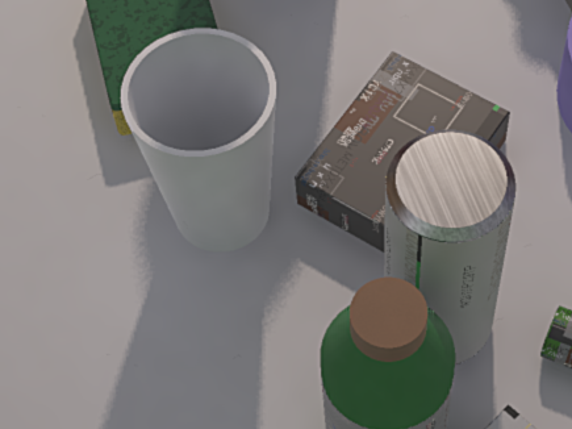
- Length of the straight line joining the cup @ (205, 112) and the can @ (450, 228)?
(a) 105 mm
(b) 62 mm
(c) 177 mm
- (c) 177 mm
- Let me know the depth of the cup @ (205, 112).
(a) 674 mm
(b) 1309 mm
(c) 2543 mm
- (a) 674 mm
- Any idea how far the spot at pixel (378, 253) is from the spot at pixel (358, 400)?
(a) 101 mm
(b) 238 mm
(c) 365 mm
(d) 155 mm
- (d) 155 mm
- I want the one farther from the camera, the spot at pixel (378, 253) or the can @ (450, 228).
(a) the can @ (450, 228)
(b) the spot at pixel (378, 253)
- (b) the spot at pixel (378, 253)
- Check the photo: how much farther is the spot at pixel (299, 425) than the spot at pixel (358, 400)?
(a) 62 mm
(b) 101 mm
- (b) 101 mm
- the spot at pixel (425, 171) or the spot at pixel (111, 136) nearer to camera
(a) the spot at pixel (425, 171)
(b) the spot at pixel (111, 136)
- (a) the spot at pixel (425, 171)
- Kindly provide the distance between the spot at pixel (232, 34) and the spot at pixel (111, 136).
(a) 76 mm
(b) 226 mm
(c) 131 mm
- (c) 131 mm
- Compute the norm of the vector from the spot at pixel (312, 205) to the spot at pixel (425, 171).
(a) 215 mm
(b) 148 mm
- (b) 148 mm
